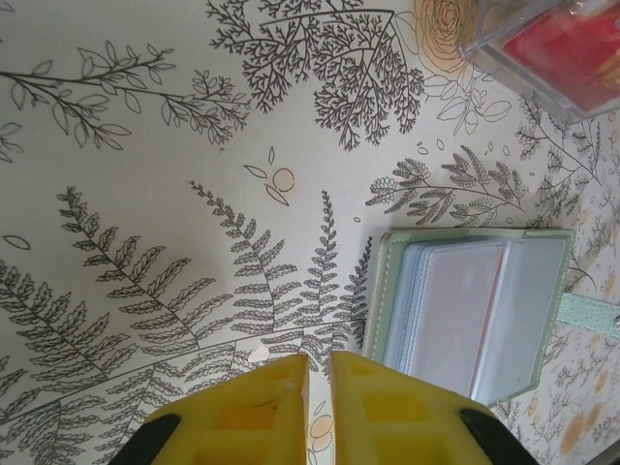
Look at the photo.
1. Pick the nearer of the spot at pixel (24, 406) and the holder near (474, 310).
spot at pixel (24, 406)
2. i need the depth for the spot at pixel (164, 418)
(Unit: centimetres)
6.4
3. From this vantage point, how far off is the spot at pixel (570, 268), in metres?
0.246
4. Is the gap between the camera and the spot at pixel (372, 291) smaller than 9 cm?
No
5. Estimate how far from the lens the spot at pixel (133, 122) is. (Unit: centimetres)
9.0
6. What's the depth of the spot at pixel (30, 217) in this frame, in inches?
3.3
